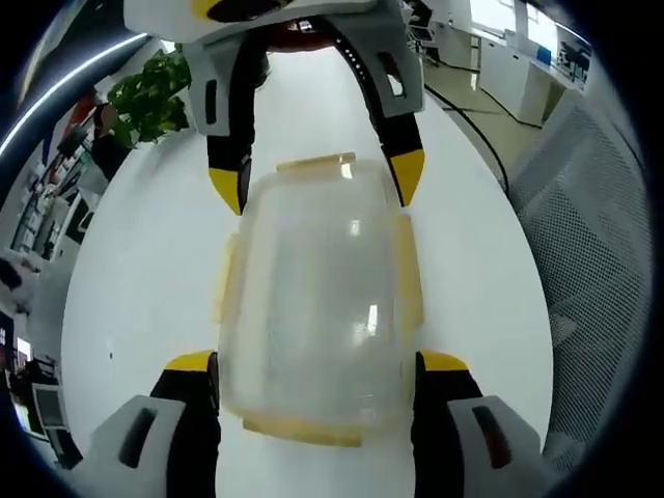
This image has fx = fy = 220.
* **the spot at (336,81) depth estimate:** 15 in
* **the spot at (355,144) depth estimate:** 10 in
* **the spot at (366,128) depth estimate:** 11 in
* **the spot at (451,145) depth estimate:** 9 in
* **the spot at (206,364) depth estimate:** 3 in
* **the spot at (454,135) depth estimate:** 9 in
